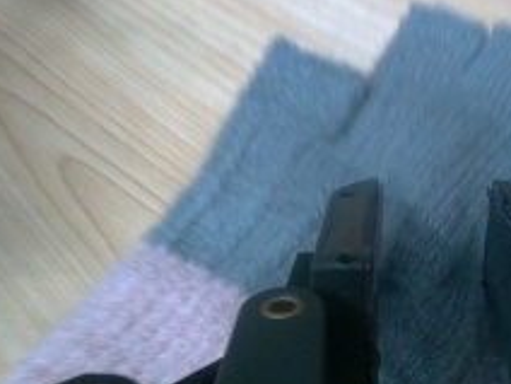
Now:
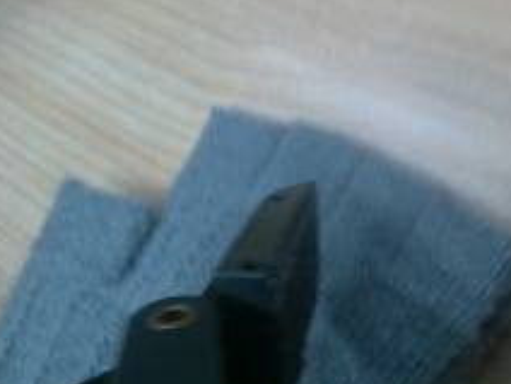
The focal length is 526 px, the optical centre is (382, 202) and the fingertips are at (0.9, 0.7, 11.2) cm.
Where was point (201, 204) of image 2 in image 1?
[414, 82]
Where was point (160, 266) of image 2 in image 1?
[382, 130]
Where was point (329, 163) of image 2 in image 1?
out of view
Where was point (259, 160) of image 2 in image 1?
[468, 51]
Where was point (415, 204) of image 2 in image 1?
out of view
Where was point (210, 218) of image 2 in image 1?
[428, 93]
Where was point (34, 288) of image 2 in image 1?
[248, 133]
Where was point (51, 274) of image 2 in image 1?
[266, 122]
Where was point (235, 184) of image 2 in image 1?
[446, 69]
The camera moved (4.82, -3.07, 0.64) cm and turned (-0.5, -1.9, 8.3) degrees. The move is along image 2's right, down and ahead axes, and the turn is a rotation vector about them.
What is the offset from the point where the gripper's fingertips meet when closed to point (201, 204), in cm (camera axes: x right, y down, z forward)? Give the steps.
In image 1: (414, 82)
Lens distortion: small
With the camera's turn undone = (414, 82) rotated by (0.5, 1.9, -8.3) degrees = (413, 72)
Shift in x = 413 - 201 = 212 px
Pixels from centre = 413 - 382 = 31 px
Depth = (focal length · move right - pixels from centre · move ahead) / shift = (526 · 4.82 - 31 · 0.64) / 212 = (2535.32 - 19.84) / 212 = 2515.48 / 212 = 11.9 cm
Right of the camera = (x - centre x) · depth / focal length = (201 - 382) · 11.9 / 526 = -4.1 cm
Down from the camera = (y - centre y) · depth / focal length = (204 - 202) · 11.9 / 526 = 0.0 cm
Offset = (right, down, depth) - fingertips = (-4.1, 0.0, 11.9) - (0.9, 0.7, 11.2) = (-5.0, -0.7, 0.7) cm
Would the fingertips close on that exact spot? maybe
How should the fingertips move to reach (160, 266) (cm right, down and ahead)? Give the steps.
In image 1: (382, 130)
Lens distortion: small
With the camera's turn undone = (382, 130) rotated by (0.5, 1.9, -8.3) degrees = (389, 125)
Shift in x = 389 - 160 = 229 px
Pixels from centre = 389 - 382 = 7 px
Depth = (focal length · move right - pixels from centre · move ahead) / shift = (526 · 4.82 - 7 · 0.64) / 229 = (2535.32 - 4.48) / 229 = 2530.84 / 229 = 11.1 cm
Right of the camera = (x - centre x) · depth / focal length = (160 - 382) · 11.1 / 526 = -4.7 cm
Down from the camera = (y - centre y) · depth / focal length = (266 - 202) · 11.1 / 526 = 1.4 cm
Offset = (right, down, depth) - fingertips = (-4.7, 1.4, 11.1) - (0.9, 0.7, 11.2) = (-5.6, 0.7, -0.1) cm
Would the fingertips close on that exact spot? no
